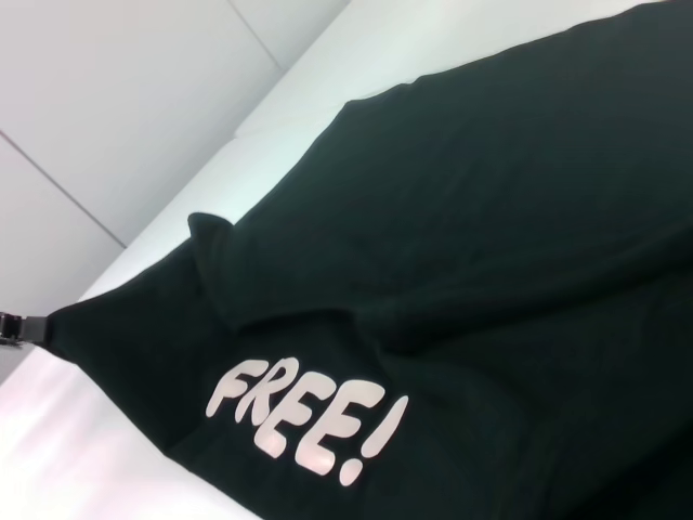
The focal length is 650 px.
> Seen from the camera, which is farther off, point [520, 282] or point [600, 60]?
Point [600, 60] is the more distant one.
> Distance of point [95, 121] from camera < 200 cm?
Yes.
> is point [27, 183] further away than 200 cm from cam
No.
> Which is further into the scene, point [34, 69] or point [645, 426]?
The more distant is point [34, 69].
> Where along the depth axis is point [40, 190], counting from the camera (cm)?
Depth: 90.5 cm.
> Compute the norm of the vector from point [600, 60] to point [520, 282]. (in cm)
20.5 cm
